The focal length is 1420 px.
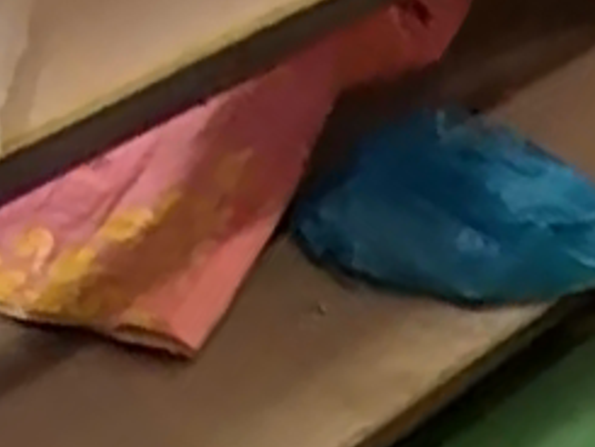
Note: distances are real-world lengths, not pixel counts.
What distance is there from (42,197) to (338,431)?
14.32 inches

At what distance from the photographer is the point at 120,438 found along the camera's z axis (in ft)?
3.77

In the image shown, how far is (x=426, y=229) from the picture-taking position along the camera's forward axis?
1.16 metres

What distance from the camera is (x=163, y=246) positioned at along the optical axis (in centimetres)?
123.6

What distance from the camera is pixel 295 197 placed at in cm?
127.4

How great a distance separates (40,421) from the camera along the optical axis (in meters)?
1.17

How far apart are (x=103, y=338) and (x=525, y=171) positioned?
372 mm

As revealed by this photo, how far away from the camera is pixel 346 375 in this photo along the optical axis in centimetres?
114.5

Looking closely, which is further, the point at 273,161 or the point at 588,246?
the point at 273,161

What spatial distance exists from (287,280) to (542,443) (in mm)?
294

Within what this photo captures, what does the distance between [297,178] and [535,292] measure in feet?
0.84

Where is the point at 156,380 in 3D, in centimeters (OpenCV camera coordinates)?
(-11.3, 12.7, 117.5)

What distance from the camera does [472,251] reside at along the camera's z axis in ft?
3.73

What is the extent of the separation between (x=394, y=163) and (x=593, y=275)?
18.9 cm

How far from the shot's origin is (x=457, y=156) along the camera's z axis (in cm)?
113.7

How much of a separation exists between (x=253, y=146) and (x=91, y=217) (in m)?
0.16

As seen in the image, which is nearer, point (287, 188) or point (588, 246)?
point (588, 246)

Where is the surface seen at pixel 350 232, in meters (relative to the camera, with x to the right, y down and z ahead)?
(0.046, 0.007, 1.228)

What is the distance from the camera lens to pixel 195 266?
1.16 m

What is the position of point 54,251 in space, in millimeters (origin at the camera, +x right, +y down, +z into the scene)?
(-213, 25, 1293)
